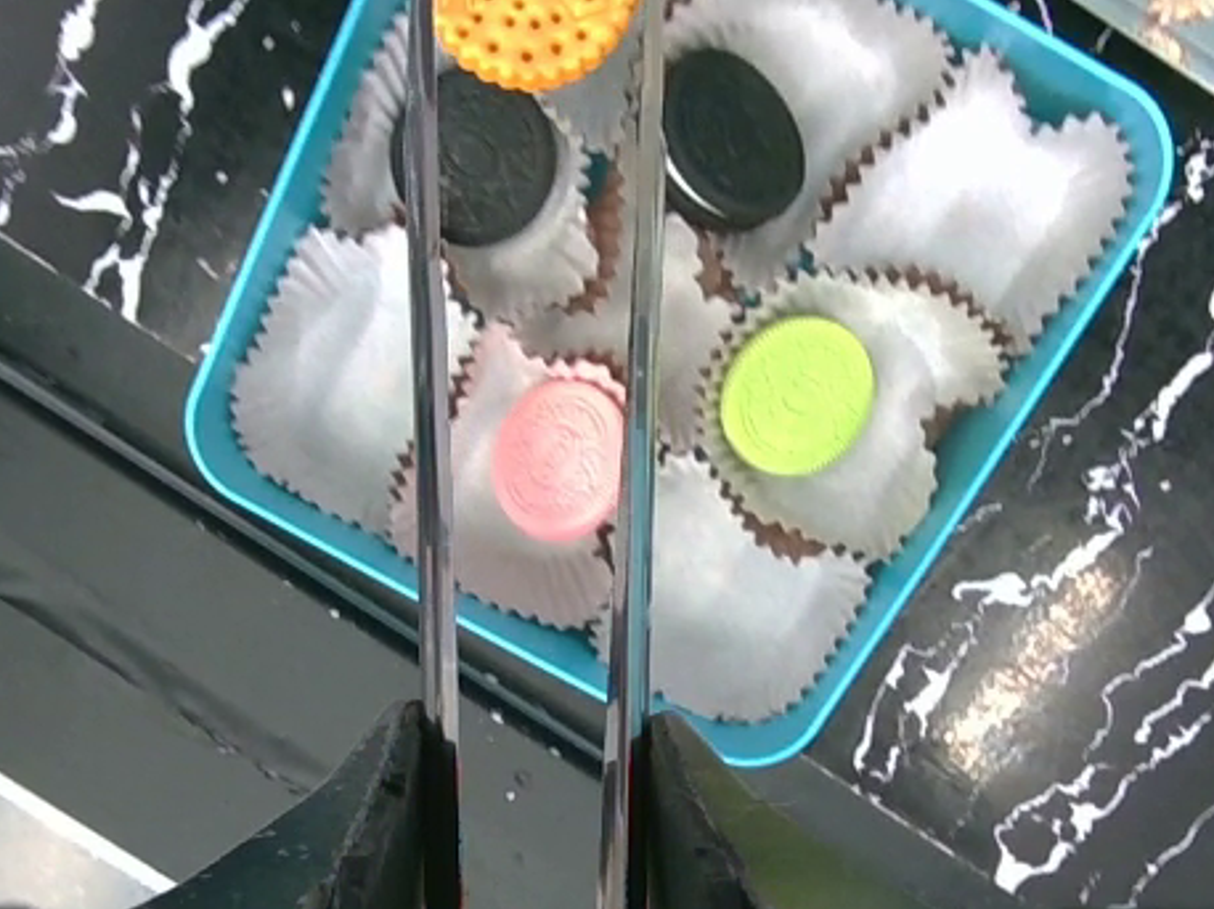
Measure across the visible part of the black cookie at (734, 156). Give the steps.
Real span: about 4.6 cm
Opposite edges: (734, 56), (734, 229)
Apparent span = 229 - 56 = 173 px
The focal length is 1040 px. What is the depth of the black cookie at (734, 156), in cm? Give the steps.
Distance = focal length * real span / apparent span = 1040 * 4.6 / 173 = 27.7 cm
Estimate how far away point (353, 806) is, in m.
0.107
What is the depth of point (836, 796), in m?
0.336
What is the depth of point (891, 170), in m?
0.261
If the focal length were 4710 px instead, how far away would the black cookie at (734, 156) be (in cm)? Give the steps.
Distance = focal length * real span / apparent span = 4710 * 4.6 / 173 = 125.2 cm
